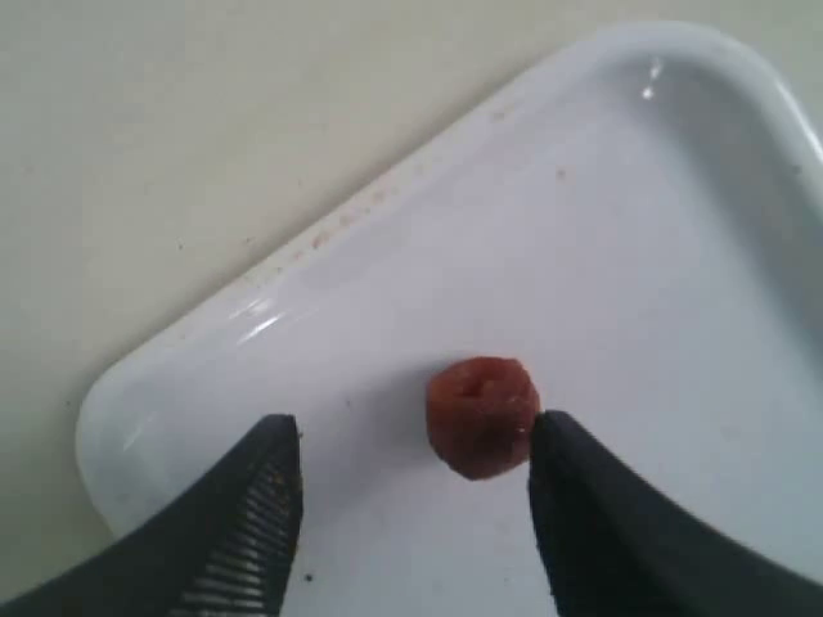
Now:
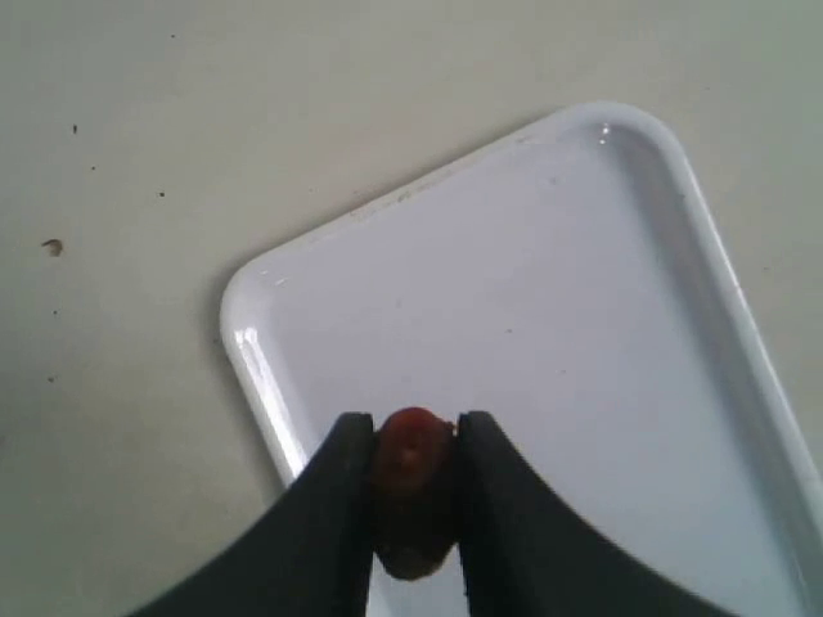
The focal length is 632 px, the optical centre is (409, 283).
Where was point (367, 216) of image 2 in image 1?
[269, 278]
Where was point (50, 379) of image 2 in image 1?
out of view
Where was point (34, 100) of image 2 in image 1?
out of view
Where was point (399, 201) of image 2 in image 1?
[315, 246]
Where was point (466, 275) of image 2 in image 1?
[445, 348]
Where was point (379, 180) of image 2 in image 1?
[279, 217]
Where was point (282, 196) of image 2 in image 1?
[132, 265]
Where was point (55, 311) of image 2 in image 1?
out of view
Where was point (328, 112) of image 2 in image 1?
[176, 120]
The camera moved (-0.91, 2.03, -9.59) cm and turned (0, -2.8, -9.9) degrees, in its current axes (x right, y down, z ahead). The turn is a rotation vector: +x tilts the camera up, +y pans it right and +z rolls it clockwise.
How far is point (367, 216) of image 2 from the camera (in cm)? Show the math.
Match in image 1: (269, 278)
Lens distortion: small
Corrected for the turn = (269, 278) rotated by (0, 2.8, 9.9) degrees = (304, 257)
Shift in x = 304 − 367 = -63 px
Pixels from centre = 304 − 409 = -105 px
Depth = (focal length × move right − pixels from centre × move ahead) ÷ shift = (632 × (-0.91) − (-105) × (-9.59)) ÷ (-63) = (-575.12 − 1006.95) ÷ (-63) = -1582.07 ÷ (-63) = 25.1 cm
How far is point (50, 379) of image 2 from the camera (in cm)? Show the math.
Match in image 1: out of view, so can't triangulate
Estimated depth ≈ 32.2 cm
